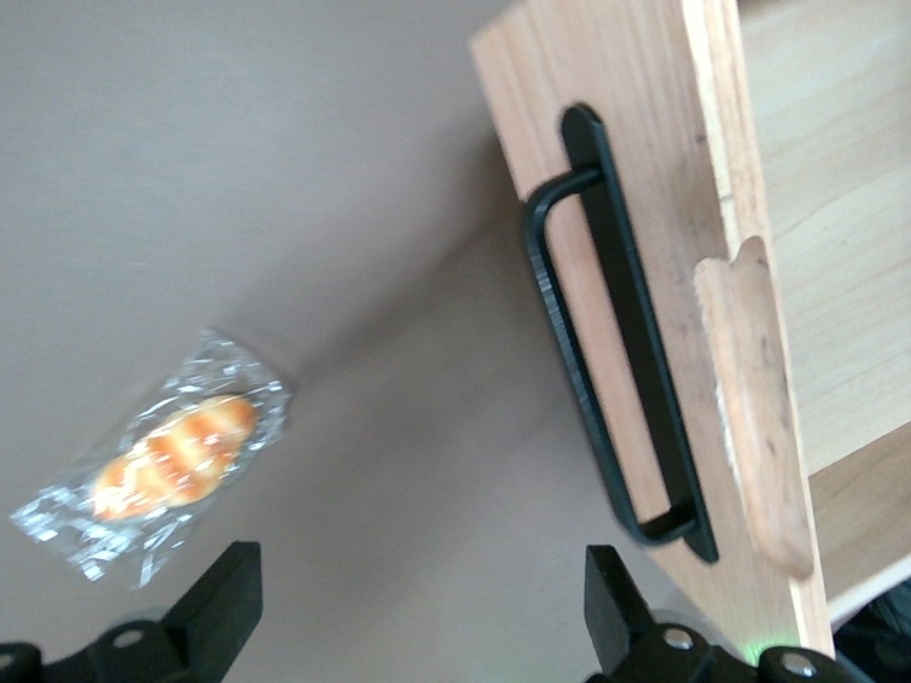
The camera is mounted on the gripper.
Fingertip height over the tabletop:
280 millimetres
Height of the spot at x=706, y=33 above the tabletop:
285 millimetres
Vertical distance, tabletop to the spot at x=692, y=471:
248 millimetres
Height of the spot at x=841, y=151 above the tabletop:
178 millimetres
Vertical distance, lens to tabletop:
421 millimetres
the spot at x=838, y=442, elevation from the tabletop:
179 millimetres
